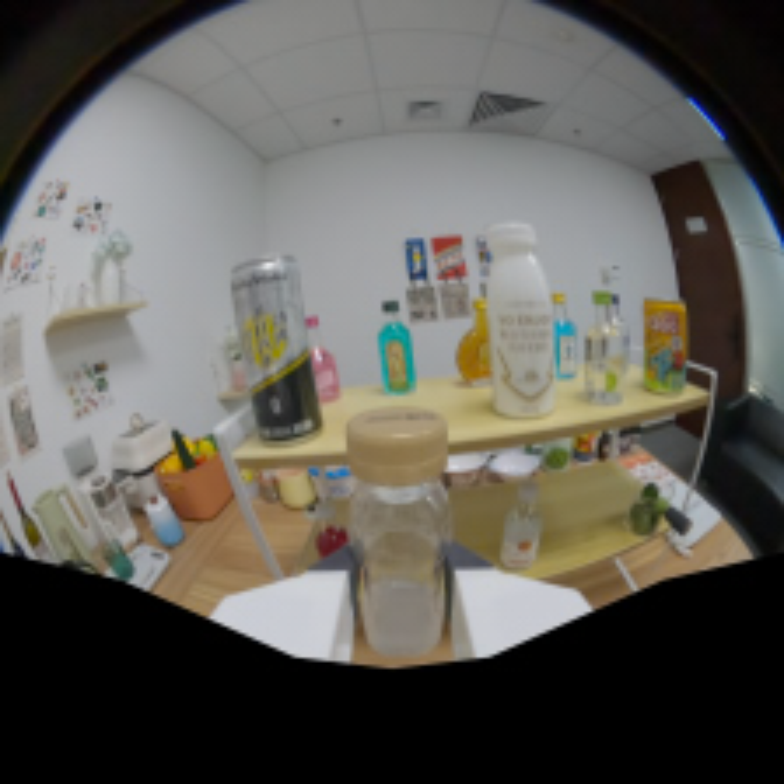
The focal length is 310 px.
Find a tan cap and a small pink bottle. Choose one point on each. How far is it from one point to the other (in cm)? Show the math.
Tan cap: pixel (400, 446), depth: about 9.1 cm
Small pink bottle: pixel (323, 369), depth: about 32.7 cm
Gap across the image: about 8.8 cm
Depth gap = 32.7 - 9.1 = 23.6 cm
Distance = sqrt(gap across the image^2 + depth gap^2) = sqrt(8.8^2 + 23.6^2) = 25.2 cm
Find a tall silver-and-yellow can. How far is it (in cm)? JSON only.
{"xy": [267, 292], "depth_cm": 19.3}
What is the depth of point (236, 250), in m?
1.472
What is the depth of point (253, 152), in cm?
149.4
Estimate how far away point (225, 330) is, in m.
1.322
